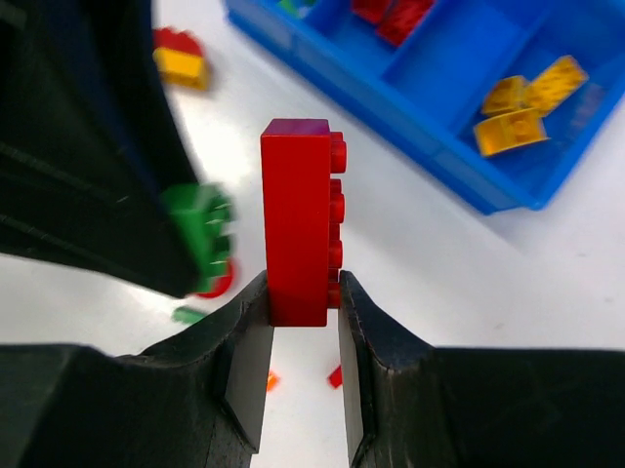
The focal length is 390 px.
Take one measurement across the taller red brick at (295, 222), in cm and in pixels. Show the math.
True size ≈ 2.4 cm
Endpoints: (265, 222), (342, 222)
Apparent size = 342 - 265 = 77 px
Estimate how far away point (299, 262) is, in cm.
11.8
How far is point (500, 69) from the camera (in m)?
0.347
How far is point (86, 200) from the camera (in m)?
0.111
